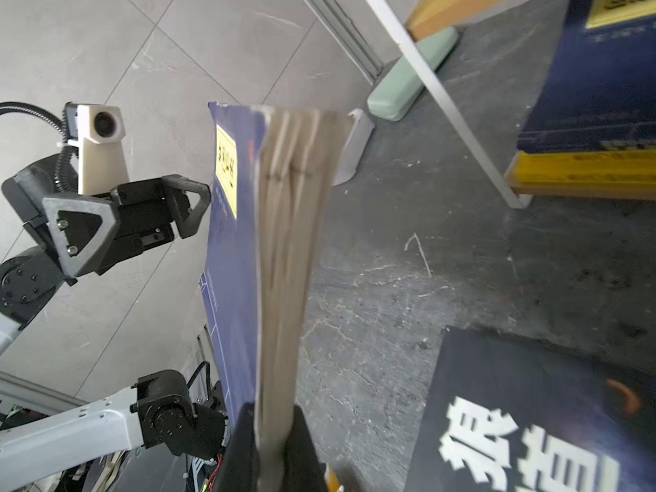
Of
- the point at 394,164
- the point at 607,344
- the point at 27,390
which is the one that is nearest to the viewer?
the point at 607,344

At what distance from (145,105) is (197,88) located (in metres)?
0.114

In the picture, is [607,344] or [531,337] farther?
[531,337]

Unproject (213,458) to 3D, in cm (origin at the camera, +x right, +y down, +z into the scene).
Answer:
(-16.9, 29.1, 44.0)

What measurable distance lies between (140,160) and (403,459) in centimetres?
65.7

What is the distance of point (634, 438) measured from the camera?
8.24 inches

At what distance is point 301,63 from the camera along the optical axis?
73.8 cm

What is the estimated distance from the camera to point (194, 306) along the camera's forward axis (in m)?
0.732

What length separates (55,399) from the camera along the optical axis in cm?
60.4

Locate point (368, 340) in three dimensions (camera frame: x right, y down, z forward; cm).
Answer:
(4.4, 10.6, 39.1)

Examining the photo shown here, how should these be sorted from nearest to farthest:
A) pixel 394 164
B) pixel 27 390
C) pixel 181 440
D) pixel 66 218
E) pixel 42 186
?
pixel 66 218 < pixel 42 186 < pixel 181 440 < pixel 394 164 < pixel 27 390

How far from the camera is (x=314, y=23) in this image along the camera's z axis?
0.735 metres

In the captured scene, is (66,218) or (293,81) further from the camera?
(293,81)

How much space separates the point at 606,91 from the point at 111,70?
0.717m

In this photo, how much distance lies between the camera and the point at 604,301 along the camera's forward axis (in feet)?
0.882

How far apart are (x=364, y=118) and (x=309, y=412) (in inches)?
19.24

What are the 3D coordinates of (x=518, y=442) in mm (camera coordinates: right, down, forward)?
(124, 123, 239)

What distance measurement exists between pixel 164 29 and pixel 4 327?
0.576 meters

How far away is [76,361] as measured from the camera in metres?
0.621

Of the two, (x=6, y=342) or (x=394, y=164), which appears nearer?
(x=6, y=342)

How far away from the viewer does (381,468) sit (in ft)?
1.011

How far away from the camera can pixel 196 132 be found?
0.650 meters

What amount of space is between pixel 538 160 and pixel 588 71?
0.062 metres
